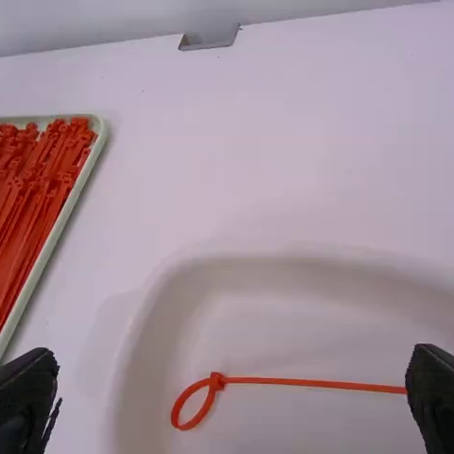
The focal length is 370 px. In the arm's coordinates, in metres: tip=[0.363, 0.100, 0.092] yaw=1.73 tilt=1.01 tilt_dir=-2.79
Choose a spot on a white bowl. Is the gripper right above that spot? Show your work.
White bowl: pixel (147, 312)
Going straight down, the gripper lands at: (304, 408)
Offset right in the image ≈ -0.080 m
Offset up in the image ≈ 0.050 m
Image right, in the arm's axes = (cos(yaw), sin(yaw)) = (cos(1.73), sin(1.73)) = (-0.159, 0.987)
Image up, in the arm's axes = (-sin(yaw), cos(yaw)) = (-0.987, -0.159)
Move = offset right × image right + offset up × image up = -0.080 × (-0.159, 0.987) + 0.050 × (-0.987, -0.159) = (-0.037, -0.087) m
Target = tip + move = (0.363, 0.100) + (-0.037, -0.087) = (0.326, 0.013) m
Length of the move = √((-0.037)² + (-0.087)²) = 0.095 m
Lined up (within 0.02 m)? 0.095 ≥ 0.02, so no
